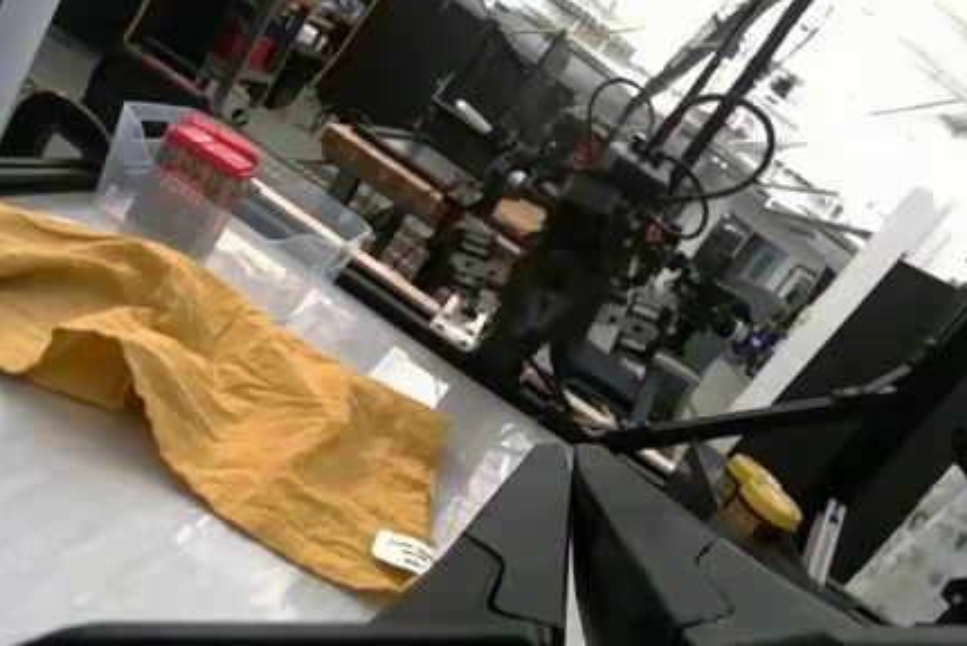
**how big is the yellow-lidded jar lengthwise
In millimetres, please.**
It comes to about 75 millimetres.

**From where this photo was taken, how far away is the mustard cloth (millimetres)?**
About 403 millimetres from the camera.

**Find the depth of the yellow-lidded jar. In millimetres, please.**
About 569 millimetres from the camera.

